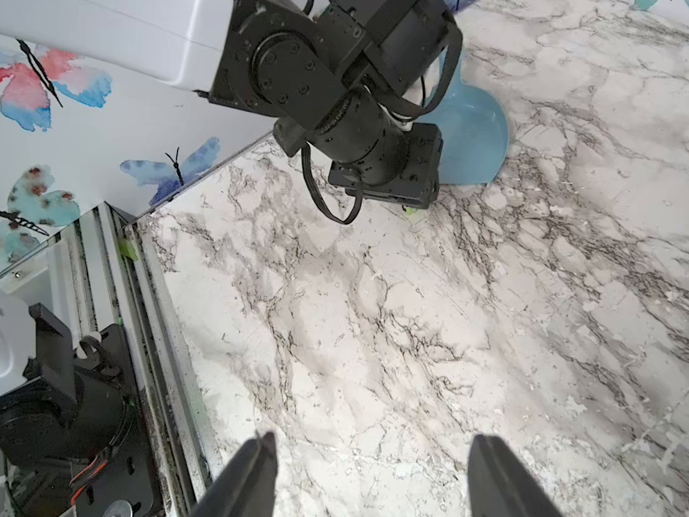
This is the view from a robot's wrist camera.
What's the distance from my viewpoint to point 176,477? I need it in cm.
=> Approximately 38.5 centimeters
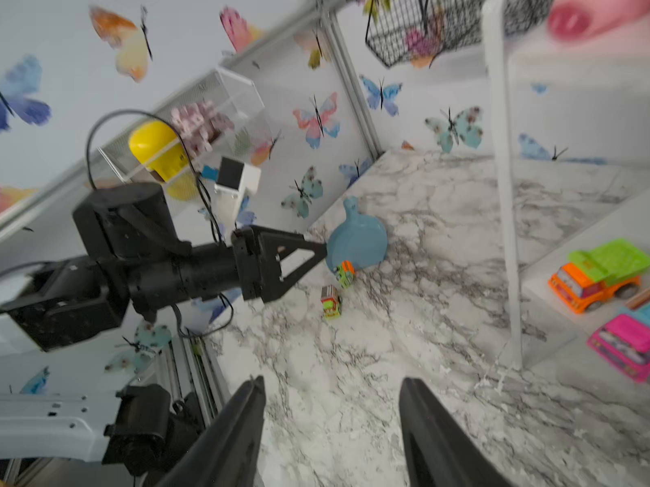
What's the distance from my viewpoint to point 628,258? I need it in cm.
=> Approximately 18.5 centimeters
